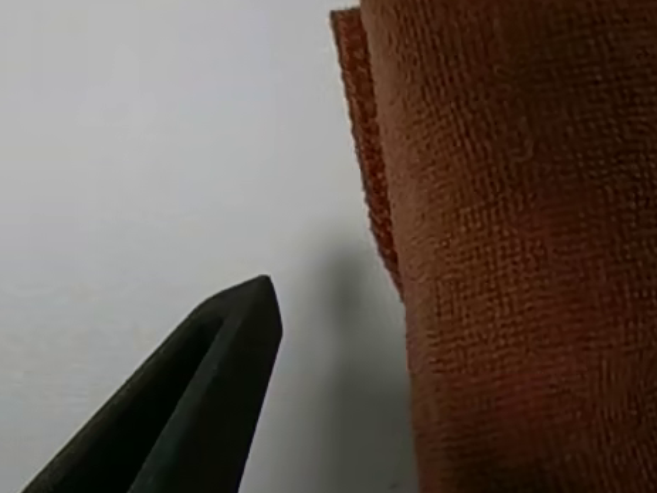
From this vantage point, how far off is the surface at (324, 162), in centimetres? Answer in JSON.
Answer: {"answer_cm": 17.7}
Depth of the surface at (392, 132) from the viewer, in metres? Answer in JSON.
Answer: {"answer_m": 0.134}
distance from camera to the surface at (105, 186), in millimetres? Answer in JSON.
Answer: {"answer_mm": 179}
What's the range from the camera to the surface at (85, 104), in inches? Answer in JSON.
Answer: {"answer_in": 7.2}
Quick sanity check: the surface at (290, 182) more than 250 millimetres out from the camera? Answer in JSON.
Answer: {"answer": false}
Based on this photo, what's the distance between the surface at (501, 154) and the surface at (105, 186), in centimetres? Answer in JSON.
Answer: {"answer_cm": 8.2}
